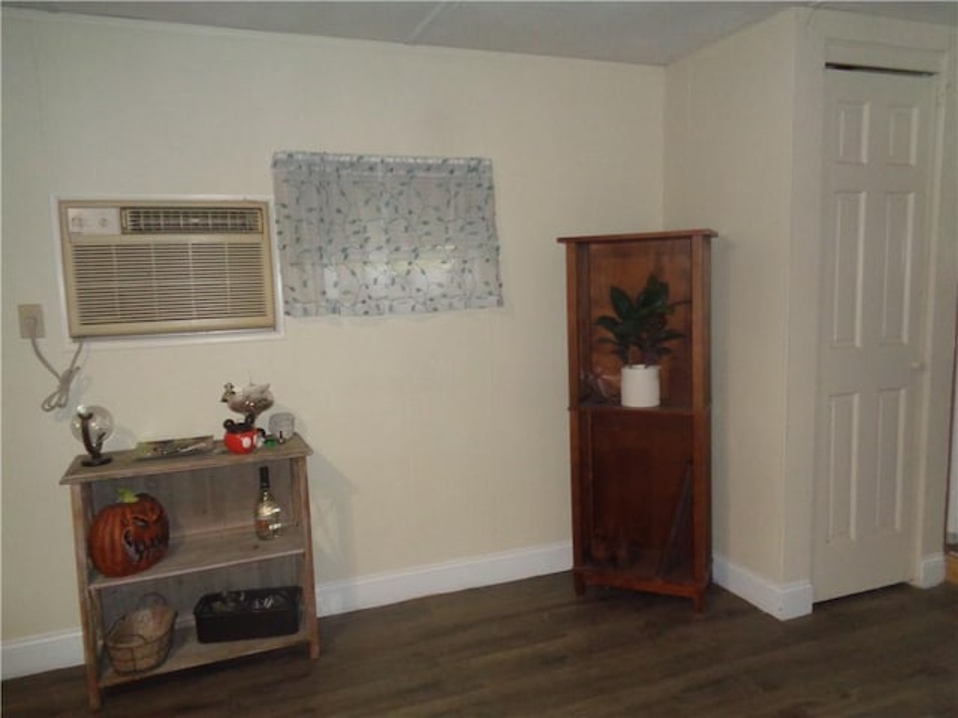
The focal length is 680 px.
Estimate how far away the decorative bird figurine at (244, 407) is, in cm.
249.0
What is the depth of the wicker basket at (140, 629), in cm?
238.7
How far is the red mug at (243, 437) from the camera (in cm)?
240.8
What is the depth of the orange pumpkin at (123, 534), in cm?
229.1
